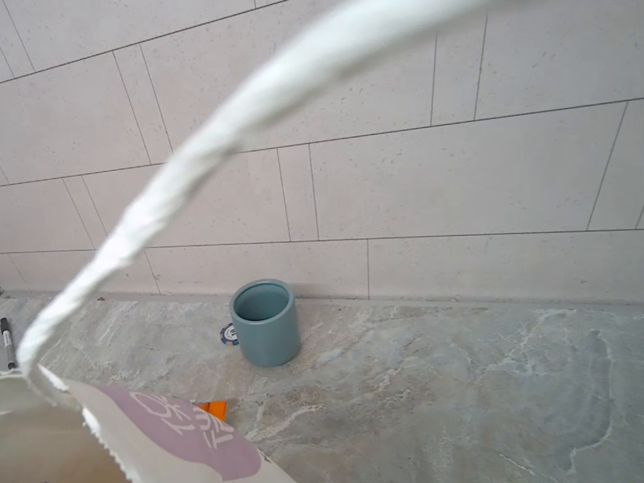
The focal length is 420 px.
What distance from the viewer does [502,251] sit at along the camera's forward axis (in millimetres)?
555

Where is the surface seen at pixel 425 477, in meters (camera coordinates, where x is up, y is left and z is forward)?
(-0.197, -0.088, 0.383)

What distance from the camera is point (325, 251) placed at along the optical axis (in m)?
0.585

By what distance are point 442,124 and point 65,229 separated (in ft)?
1.823

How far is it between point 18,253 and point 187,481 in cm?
77.9

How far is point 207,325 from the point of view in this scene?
56.2cm

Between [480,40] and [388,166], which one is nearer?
[480,40]

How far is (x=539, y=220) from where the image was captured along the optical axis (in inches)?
20.97

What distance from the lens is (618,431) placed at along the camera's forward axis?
1.376 ft

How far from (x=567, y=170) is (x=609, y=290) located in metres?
0.152

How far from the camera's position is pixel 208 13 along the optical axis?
0.449 metres

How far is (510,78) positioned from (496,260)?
0.623ft

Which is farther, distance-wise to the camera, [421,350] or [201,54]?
[421,350]

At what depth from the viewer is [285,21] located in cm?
44.8

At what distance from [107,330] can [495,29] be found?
0.561m

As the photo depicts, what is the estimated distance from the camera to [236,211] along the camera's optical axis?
0.568m

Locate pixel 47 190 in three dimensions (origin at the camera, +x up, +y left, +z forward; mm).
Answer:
(80, 427, 582)

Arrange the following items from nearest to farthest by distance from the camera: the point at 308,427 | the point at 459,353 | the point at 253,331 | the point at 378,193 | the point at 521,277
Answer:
the point at 308,427 → the point at 253,331 → the point at 459,353 → the point at 378,193 → the point at 521,277

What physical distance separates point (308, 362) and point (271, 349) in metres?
0.051

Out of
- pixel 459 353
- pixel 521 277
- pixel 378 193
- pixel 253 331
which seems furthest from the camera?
pixel 521 277

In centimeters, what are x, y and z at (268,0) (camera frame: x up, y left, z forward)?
(21.6, 5.9, 44.1)

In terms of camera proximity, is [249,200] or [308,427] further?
[249,200]

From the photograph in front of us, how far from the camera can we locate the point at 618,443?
1.347 ft
